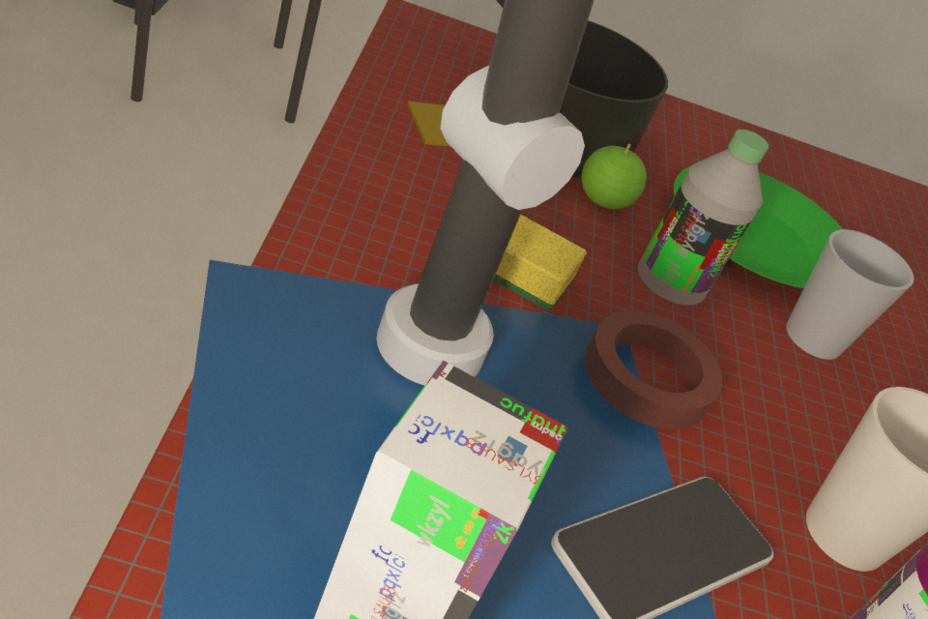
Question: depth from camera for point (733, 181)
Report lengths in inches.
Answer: 32.7

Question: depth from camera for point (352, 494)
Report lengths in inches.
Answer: 25.0

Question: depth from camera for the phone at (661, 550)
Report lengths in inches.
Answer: 26.2

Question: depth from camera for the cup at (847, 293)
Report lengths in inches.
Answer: 33.5

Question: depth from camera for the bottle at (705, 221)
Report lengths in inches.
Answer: 33.3

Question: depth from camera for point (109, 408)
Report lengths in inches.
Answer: 68.5

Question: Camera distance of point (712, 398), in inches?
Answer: 30.5

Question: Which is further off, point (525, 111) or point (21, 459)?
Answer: point (21, 459)

